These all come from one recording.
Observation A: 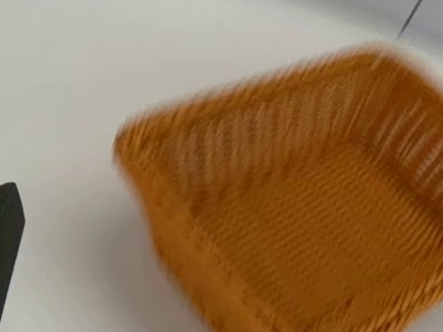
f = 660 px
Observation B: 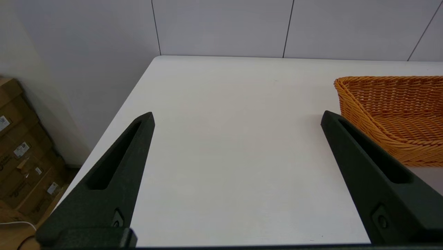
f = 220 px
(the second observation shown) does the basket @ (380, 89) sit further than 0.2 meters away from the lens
Yes

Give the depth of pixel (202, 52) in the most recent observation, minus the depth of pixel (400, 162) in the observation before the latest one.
0.154 meters

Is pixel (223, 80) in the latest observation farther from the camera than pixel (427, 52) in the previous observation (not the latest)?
No

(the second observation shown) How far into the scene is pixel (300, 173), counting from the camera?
Approximately 0.369 meters

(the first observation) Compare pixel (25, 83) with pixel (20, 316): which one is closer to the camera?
Pixel (20, 316)

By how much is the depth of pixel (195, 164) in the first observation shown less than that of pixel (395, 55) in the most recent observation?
0.259 meters

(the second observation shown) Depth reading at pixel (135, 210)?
Approximately 0.310 meters

